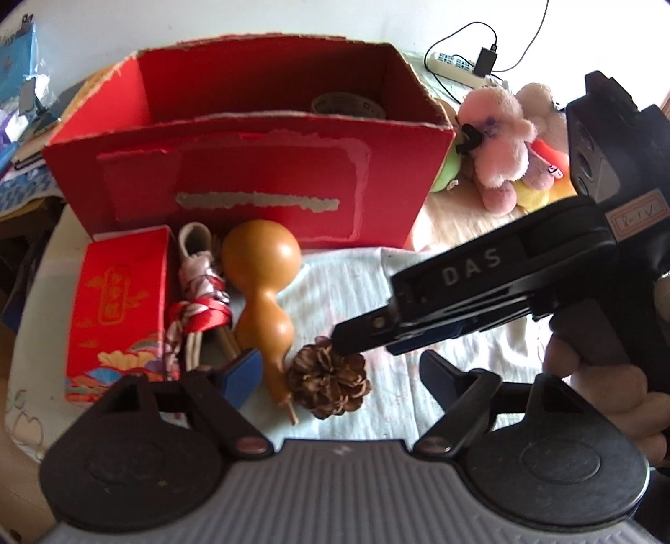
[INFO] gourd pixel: column 262, row 301
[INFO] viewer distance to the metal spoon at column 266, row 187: not in view
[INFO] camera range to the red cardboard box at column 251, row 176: 187 mm
